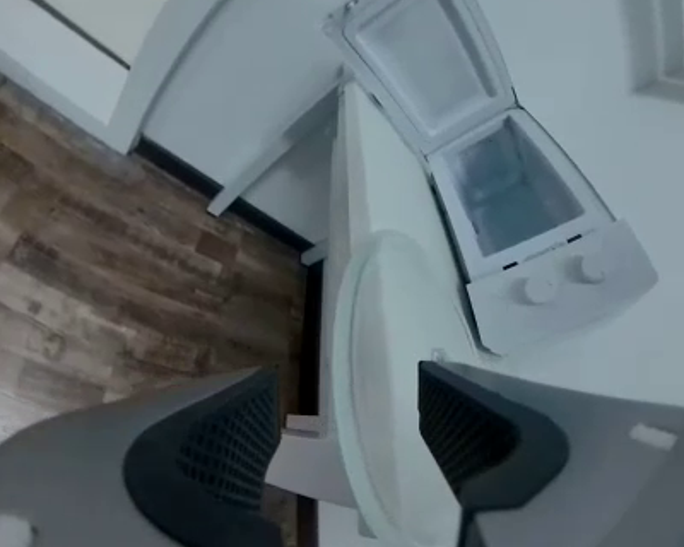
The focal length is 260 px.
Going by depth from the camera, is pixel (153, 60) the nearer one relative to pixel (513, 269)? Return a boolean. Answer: False
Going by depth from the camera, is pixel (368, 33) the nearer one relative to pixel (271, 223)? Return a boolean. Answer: True
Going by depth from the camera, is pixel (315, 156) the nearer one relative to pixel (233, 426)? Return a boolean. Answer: False
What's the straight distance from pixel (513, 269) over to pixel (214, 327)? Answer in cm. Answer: ~84 cm.
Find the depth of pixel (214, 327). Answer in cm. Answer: ~81 cm.
